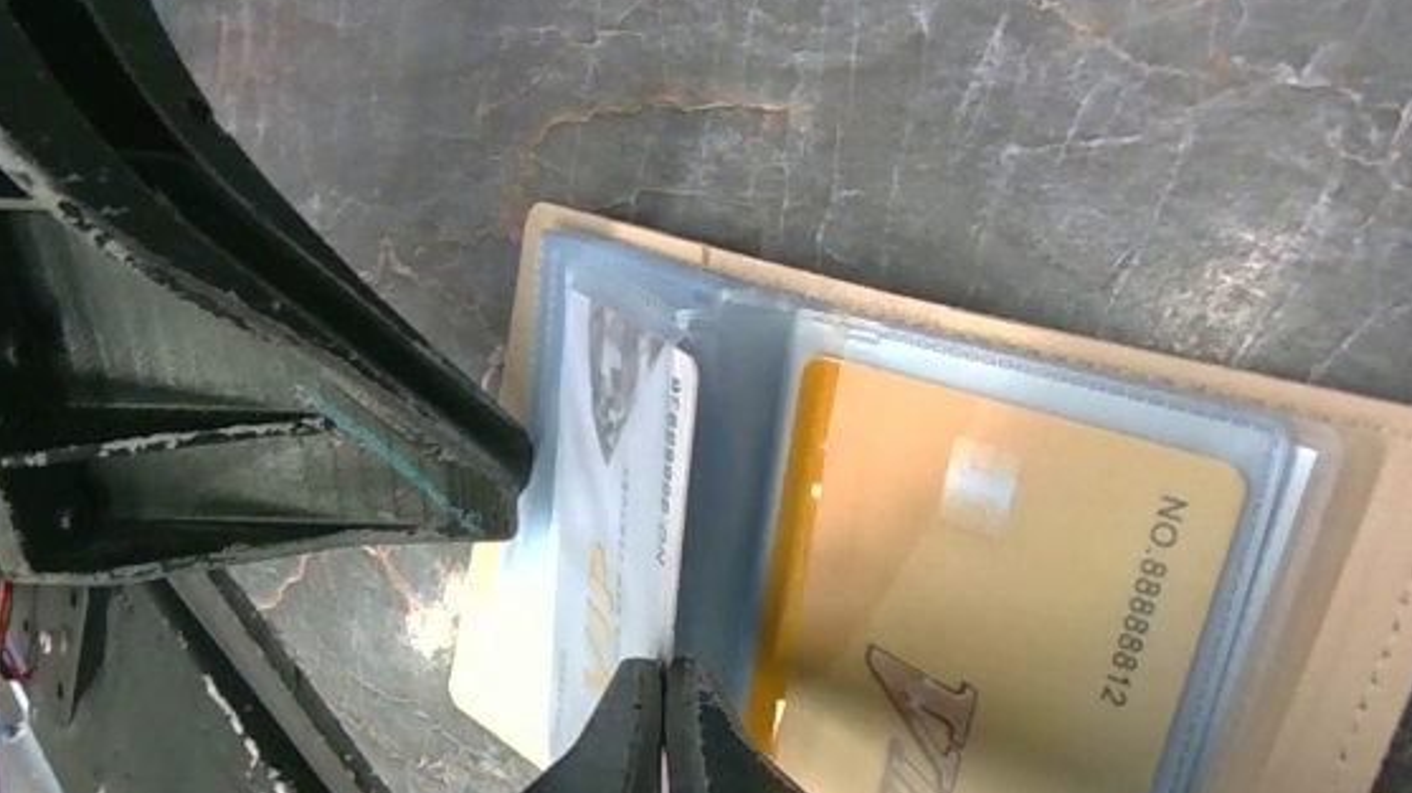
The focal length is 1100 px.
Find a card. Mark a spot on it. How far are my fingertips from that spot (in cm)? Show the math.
Where the fingertips would meet: pixel (668, 680), depth ≈ 14.9 cm
Card: pixel (1000, 538), depth ≈ 13.4 cm
Ahead = object depth - fingertip depth = 13.4 - 14.9 = -1.5 cm
Right of the fingertips ≈ 4.1 cm
Down from the fingertips ≈ -1.9 cm
Straight-line distance = √(ahead² + right² + down²) = √((-1.5)² + 4.1² + (-1.9)²) = 4.8 cm
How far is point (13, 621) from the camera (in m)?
0.420
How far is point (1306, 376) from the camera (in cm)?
12.0
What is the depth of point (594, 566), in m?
0.183
